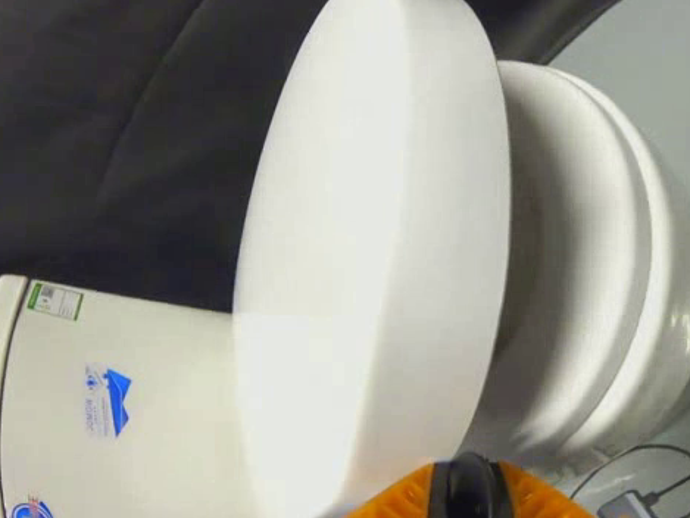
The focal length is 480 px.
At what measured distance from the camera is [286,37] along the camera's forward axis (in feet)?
2.210

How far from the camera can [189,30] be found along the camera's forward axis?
626 mm

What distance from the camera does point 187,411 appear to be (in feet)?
1.518

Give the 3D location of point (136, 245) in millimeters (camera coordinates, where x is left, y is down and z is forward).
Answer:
(422, -34, 902)

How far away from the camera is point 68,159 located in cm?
72.9

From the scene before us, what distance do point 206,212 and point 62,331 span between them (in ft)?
1.544

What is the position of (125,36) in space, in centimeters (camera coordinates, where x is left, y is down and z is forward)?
(35.7, -37.8, 60.3)

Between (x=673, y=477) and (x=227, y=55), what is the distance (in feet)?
2.947

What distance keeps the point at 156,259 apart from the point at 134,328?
0.467 metres

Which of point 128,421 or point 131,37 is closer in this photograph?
point 128,421

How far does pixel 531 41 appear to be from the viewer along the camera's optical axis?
753 mm

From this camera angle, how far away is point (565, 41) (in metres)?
0.743

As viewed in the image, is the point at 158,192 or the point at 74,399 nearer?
the point at 74,399

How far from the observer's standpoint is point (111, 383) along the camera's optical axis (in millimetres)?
447

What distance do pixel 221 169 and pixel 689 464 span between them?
0.867 meters

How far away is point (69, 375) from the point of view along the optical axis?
42.8cm

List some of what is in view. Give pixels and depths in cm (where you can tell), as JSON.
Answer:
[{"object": "bowl", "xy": [670, 315]}, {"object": "black cloth wall", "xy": [141, 21], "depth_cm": 59.4}, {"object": "toilet lid", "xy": [370, 242]}, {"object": "seat", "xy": [583, 256]}]
